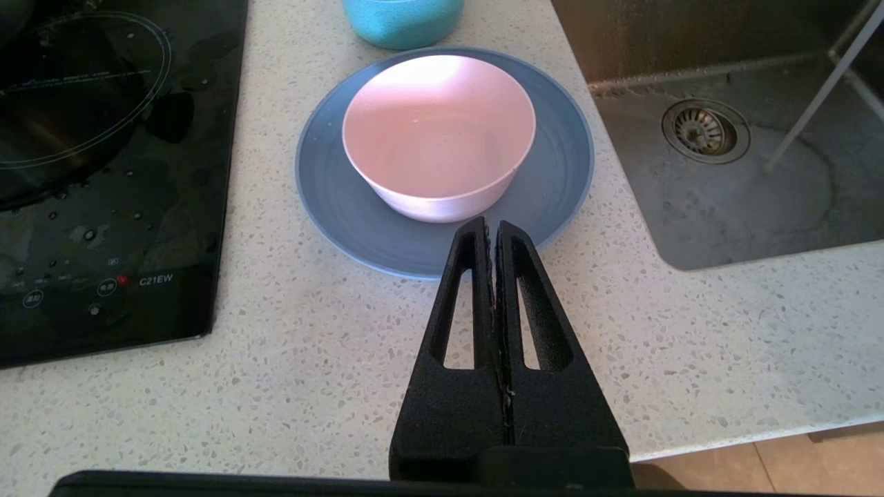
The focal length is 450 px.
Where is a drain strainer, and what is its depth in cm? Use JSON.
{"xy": [704, 125], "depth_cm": 59.5}
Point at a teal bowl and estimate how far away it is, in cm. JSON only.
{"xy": [400, 25], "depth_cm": 34.1}
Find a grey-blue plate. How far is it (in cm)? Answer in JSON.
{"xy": [397, 244], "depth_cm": 26.5}
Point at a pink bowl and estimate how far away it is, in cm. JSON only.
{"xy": [440, 123], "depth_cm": 30.5}
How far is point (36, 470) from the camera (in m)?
0.254
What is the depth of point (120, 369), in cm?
27.6
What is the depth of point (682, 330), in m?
0.276
